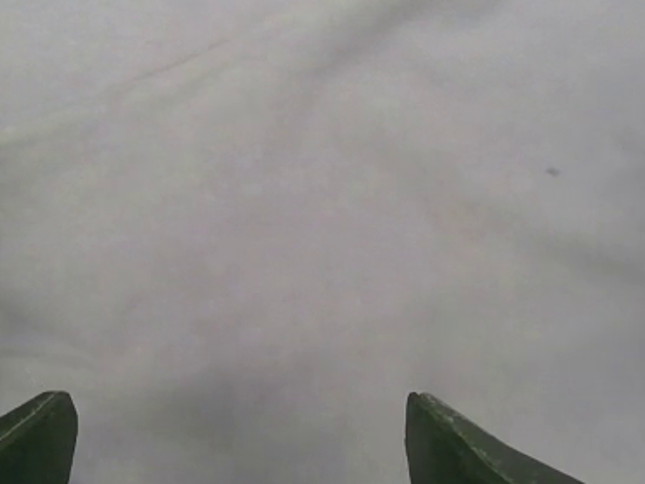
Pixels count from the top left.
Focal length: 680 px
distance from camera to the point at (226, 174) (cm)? Roughly 22.8 centimeters
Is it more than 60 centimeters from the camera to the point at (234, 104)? No
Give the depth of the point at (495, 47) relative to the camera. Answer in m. Roughly 0.250 meters
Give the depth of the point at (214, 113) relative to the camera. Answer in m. Roughly 0.232 meters
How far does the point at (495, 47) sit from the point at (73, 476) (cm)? Roughly 20.4 centimeters
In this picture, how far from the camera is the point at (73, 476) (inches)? Roughly 8.0 inches
